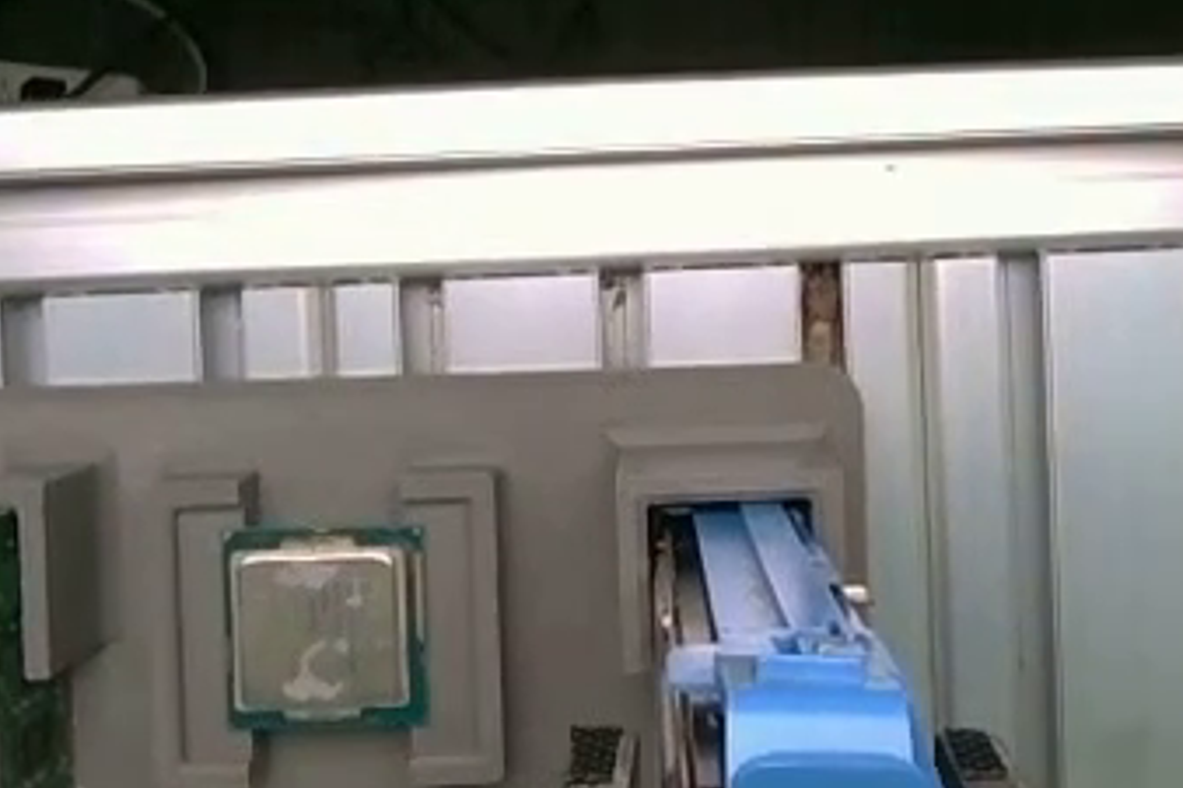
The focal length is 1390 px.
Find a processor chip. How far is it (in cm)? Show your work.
Position in the image: (327, 628)
Opposite edges: (322, 535), (328, 724)
Span in pixels = sqrt((328 - 322)**2 + (724 - 535)**2) = 189 px
Actual span ~ 3.6 cm
Depth = focal length * actual span / span in pixels = 1390 * 3.6 / 189 = 26.5 cm
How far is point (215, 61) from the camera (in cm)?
111.3
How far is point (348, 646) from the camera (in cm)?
25.7
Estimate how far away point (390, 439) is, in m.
0.268
